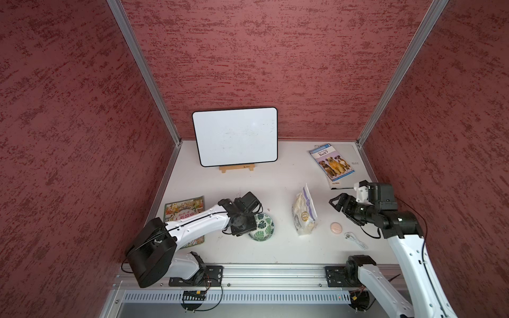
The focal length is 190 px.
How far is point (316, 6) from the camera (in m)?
0.724
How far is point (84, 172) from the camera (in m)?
0.605
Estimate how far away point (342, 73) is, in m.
0.928
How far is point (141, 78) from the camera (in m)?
0.907
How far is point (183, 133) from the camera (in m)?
1.239
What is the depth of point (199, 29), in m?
0.788
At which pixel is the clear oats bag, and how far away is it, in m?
(305, 216), 0.767 m
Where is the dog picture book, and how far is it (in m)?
(336, 168), 1.064 m
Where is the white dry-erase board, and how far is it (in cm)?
(228, 137), 97.5 cm
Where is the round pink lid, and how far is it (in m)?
(336, 227), 0.871 m
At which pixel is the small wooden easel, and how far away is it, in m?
(251, 167), 1.069 m
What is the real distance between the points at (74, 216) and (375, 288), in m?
0.920
